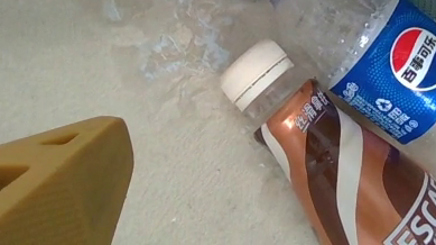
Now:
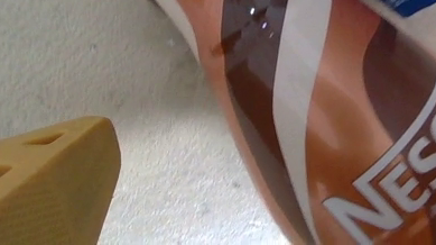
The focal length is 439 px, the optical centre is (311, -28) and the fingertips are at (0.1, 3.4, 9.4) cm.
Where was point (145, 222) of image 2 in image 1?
out of view
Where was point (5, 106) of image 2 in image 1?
[170, 211]
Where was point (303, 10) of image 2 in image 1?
[348, 146]
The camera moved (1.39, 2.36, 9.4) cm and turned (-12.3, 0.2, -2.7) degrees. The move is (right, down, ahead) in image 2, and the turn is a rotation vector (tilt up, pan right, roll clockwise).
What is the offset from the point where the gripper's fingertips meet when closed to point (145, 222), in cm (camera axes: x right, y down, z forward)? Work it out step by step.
Match in image 1: out of view, so can't triangulate
Depth ≈ 12.1 cm
Right of the camera = (x - centre x) * depth / focal length = (145 - 311) * 12.1 / 439 = -4.6 cm
Down from the camera = (y - centre y) * depth / focal length = (222 - (-28)) * 12.1 / 439 = 6.9 cm
Offset = (right, down, depth) - fingertips = (-4.6, 6.9, 12.1) - (0.1, 3.4, 9.4) = (-4.7, 3.5, 2.7) cm
Is that point where the fingertips would close? no
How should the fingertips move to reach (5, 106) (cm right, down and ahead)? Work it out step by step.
Match in image 1: (170, 211)
Lens distortion: small
Without the rotation = (170, 211) rotated by (12.3, -0.2, 2.7) degrees = (172, 94)
Disparity in x = 172 - 5 = 167 px
Pixels from centre = 172 - 311 = -139 px
Depth = (focal length * move right - pixels from centre * move ahead) / disparity = (439 * 1.39 - (-139) * 9.4) / 167 = (610.21 - (-1306.6)) / 167 = 1916.81 / 167 = 11.5 cm
Right of the camera ≈ -8.2 cm
Down from the camera ≈ 3.6 cm
Offset = (right, down, depth) - fingertips = (-8.2, 3.6, 11.5) - (0.1, 3.4, 9.4) = (-8.3, 0.2, 2.1) cm
Is that point where the fingertips would close? no
